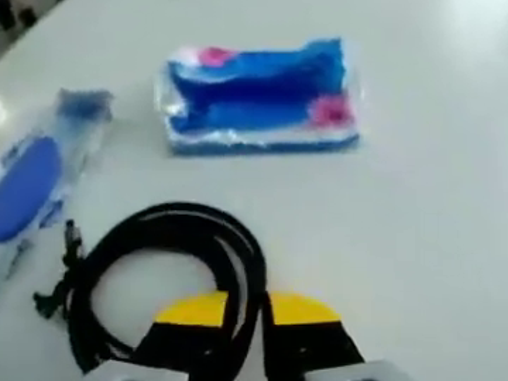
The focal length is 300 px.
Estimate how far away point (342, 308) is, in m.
0.118
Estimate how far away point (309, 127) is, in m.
0.185
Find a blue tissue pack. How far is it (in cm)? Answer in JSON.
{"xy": [227, 102], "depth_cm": 20.5}
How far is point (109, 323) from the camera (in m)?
0.130
